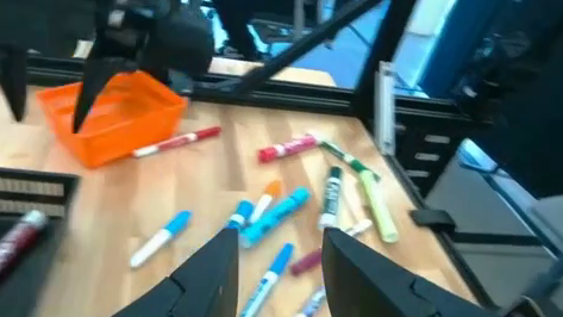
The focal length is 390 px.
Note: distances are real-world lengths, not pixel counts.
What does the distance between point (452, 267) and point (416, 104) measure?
385mm

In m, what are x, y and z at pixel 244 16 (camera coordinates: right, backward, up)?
(-0.205, -2.123, 0.768)

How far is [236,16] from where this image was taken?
2123mm

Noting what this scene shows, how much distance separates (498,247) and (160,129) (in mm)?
1853

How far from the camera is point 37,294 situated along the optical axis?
267mm

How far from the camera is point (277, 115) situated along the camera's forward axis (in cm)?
64.8

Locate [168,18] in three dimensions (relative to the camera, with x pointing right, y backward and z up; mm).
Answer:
(-69, -233, 85)

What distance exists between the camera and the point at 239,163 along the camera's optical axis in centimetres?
51.4

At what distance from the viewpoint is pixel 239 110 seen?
630mm

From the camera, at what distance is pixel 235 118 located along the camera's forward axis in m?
0.605

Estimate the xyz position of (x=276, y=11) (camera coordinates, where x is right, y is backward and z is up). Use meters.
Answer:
(-0.031, -2.105, 0.781)

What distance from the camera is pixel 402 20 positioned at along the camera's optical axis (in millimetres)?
611

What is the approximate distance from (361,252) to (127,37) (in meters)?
0.205

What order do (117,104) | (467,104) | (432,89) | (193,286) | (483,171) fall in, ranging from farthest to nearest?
(432,89)
(483,171)
(467,104)
(117,104)
(193,286)

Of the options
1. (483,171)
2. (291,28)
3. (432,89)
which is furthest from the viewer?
(432,89)

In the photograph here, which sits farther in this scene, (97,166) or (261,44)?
(261,44)

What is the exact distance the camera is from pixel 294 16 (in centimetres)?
211.7

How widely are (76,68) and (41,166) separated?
0.235 m

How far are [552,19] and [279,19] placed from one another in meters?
1.651

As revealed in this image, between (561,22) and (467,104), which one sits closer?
(561,22)

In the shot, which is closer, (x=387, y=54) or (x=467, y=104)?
(x=387, y=54)

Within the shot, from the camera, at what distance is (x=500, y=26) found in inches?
98.74

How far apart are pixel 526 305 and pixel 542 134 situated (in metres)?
2.183
